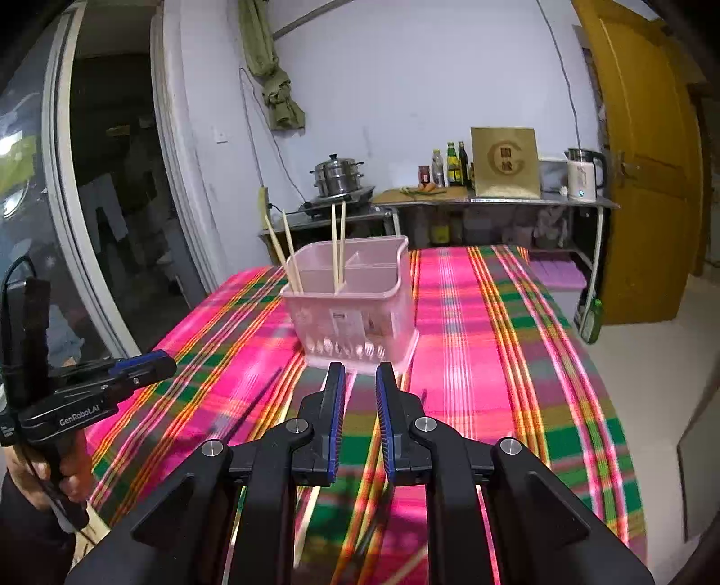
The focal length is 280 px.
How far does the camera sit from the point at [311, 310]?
321 millimeters
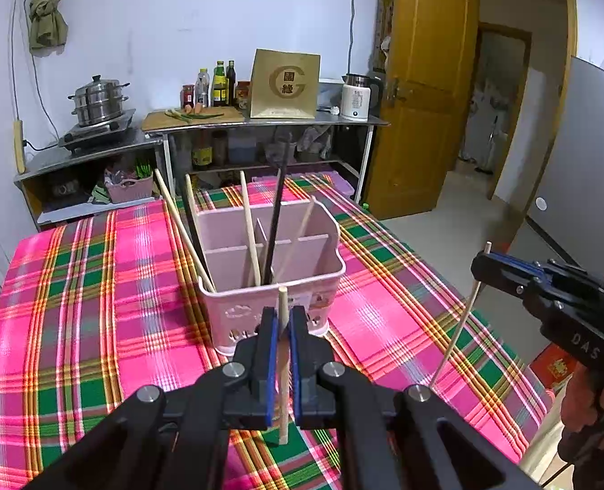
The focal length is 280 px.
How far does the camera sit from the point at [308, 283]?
269 millimeters
